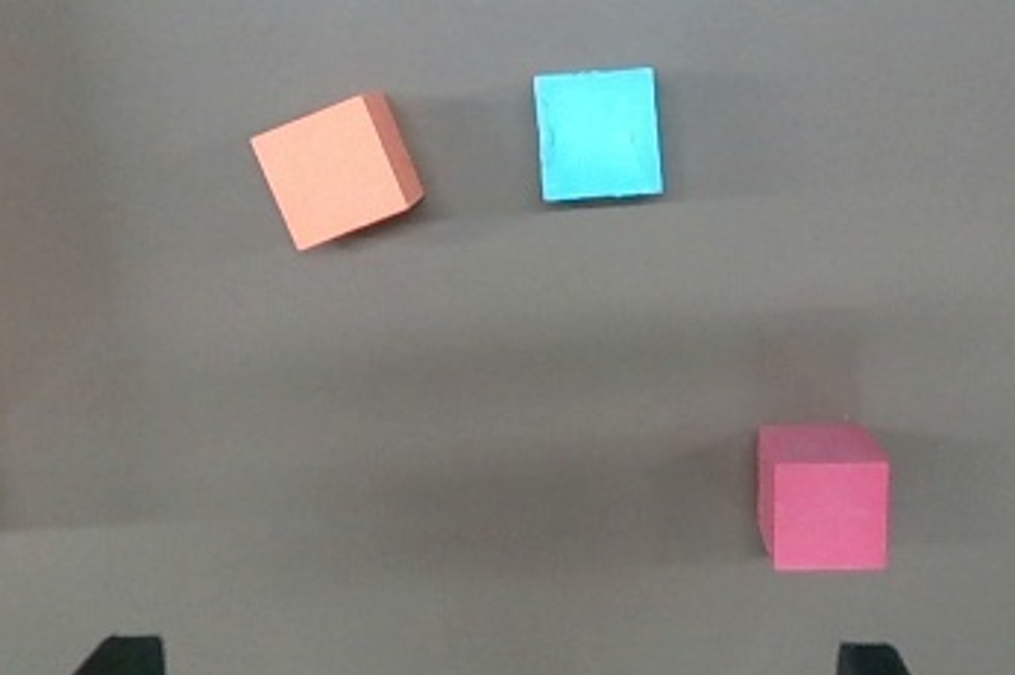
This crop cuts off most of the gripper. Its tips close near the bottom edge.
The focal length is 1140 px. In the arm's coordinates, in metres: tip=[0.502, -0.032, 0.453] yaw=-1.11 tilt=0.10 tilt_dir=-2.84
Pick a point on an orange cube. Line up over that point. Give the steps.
Orange cube: pixel (338, 165)
Spot straight below the gripper: (572, 193)
Gap right in the image ≈ -0.112 m
Gap up in the image ≈ 0.024 m
Image right, in the arm's axes = (cos(yaw), sin(yaw)) = (cos(-1.11), sin(-1.11)) = (0.445, -0.896)
Image up, in the arm's axes = (-sin(yaw), cos(yaw)) = (0.896, 0.445)
Move = gap right · image right + gap up · image up = -0.112 · (0.445, -0.896) + 0.024 · (0.896, 0.445) = (-0.028, 0.111) m
Goal = tip + move = (0.502, -0.032) + (-0.028, 0.111) = (0.474, 0.079) m
Length of the move = √((-0.028)² + 0.111²) = 0.114 m
Lined up before moving (within 0.02 m)? 0.114 ≥ 0.02, so no
